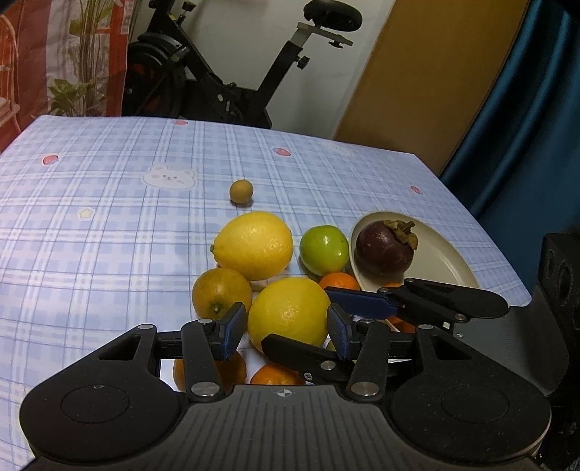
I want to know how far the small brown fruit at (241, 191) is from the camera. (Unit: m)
Around 0.273 meters.

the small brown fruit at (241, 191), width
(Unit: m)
Around 0.025 meters.

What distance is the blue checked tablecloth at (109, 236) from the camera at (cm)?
Around 20.8 centimeters.

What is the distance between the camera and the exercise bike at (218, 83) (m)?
Around 0.749 meters.

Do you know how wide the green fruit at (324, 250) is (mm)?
Around 45 millimeters.

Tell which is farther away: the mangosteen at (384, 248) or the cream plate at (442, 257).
The cream plate.

